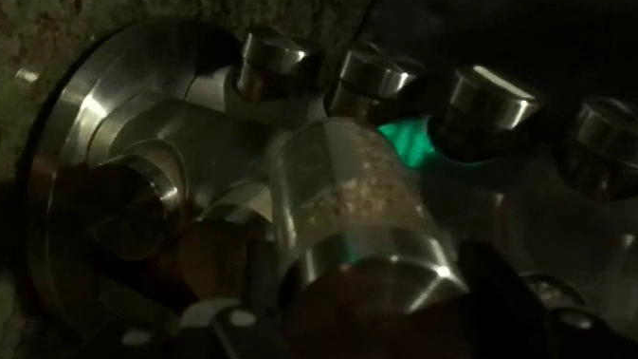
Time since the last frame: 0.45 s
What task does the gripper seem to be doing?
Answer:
Handling a spice jar
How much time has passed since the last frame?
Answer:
0.45 s have passed since the last frame.
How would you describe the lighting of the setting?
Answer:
Dim and shadowy
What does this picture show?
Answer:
A dim close-up shows a clear jar with a shiny metal lid and grainy contents near the gripper, with more metal-lidded jars and a round metal base around it.
Estimate the real-world distance between point (450, 137) and the bottle near (353, 193). Use cm. Roughly is fine. Format: JSON
Answer:
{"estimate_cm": 17}
